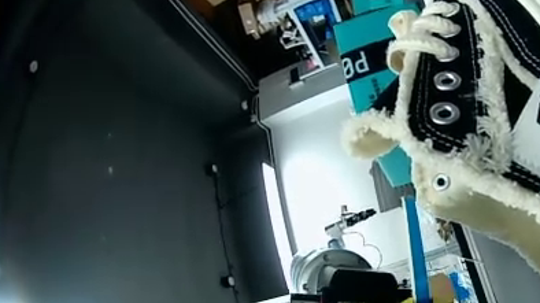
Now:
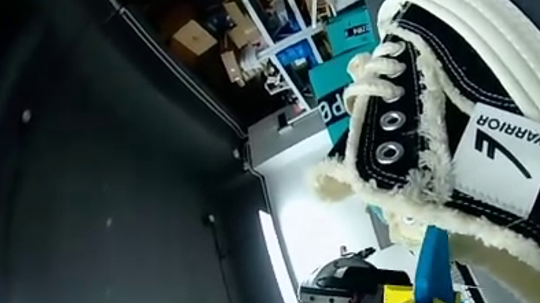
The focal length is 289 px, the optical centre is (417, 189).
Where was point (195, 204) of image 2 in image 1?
[198, 154]
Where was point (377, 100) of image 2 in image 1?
[430, 58]
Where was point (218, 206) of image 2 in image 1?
[222, 156]
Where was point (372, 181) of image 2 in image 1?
[427, 141]
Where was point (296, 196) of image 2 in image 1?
[303, 151]
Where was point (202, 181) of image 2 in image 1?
[208, 131]
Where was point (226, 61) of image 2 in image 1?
[243, 12]
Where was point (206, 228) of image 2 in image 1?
[208, 178]
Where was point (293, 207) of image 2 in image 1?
[298, 162]
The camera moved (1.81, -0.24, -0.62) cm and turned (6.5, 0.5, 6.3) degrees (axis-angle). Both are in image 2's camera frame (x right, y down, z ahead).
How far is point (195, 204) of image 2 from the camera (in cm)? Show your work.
Match in image 1: (198, 154)
Lens distortion: too large to triangulate
Depth ~ 282.4 cm
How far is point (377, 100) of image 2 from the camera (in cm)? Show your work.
Match in image 1: (430, 58)
Lens distortion: too large to triangulate
Depth ~ 13.3 cm
